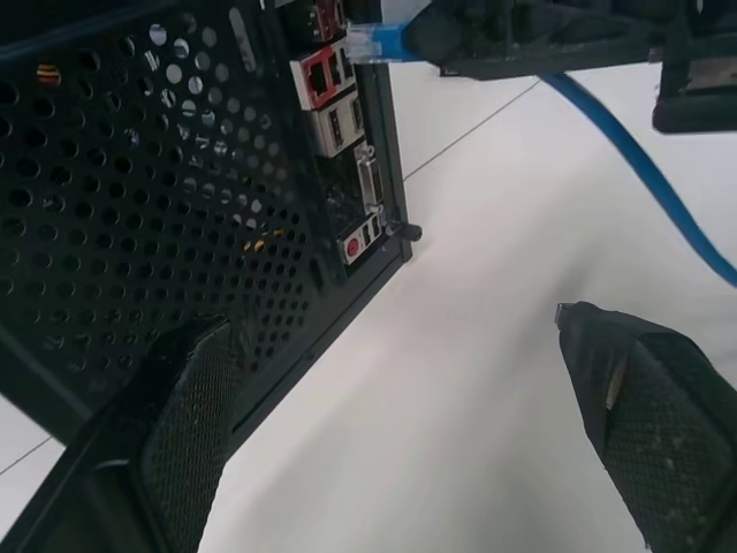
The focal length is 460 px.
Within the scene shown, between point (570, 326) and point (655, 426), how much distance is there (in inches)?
1.14

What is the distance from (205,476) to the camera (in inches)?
2.92

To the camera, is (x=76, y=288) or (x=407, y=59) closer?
(x=76, y=288)

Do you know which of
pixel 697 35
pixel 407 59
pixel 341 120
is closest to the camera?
pixel 697 35

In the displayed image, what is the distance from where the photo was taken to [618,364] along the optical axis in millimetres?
76

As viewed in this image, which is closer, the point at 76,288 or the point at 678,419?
the point at 678,419

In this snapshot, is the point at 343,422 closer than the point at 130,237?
No

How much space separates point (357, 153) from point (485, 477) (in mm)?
151

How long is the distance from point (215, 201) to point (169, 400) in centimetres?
10.6

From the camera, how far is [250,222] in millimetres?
174

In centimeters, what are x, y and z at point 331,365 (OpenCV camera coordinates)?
(-2.0, 4.6, 23.4)

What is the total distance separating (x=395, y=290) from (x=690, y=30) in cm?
18.9

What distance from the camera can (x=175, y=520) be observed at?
0.06m

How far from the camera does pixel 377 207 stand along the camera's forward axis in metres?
0.24

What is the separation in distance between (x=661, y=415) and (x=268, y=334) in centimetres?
16.2

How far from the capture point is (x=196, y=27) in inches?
5.22

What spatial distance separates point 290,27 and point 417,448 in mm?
172

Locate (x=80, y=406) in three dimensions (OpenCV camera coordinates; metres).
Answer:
(-0.090, 0.040, 0.140)

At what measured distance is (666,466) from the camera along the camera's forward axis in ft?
0.21

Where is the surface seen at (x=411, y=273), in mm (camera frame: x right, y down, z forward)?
(26, -2, 274)

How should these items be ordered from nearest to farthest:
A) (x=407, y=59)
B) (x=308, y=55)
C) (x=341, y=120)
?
(x=407, y=59)
(x=308, y=55)
(x=341, y=120)

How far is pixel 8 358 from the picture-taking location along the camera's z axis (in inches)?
4.69

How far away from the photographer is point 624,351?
0.07 meters
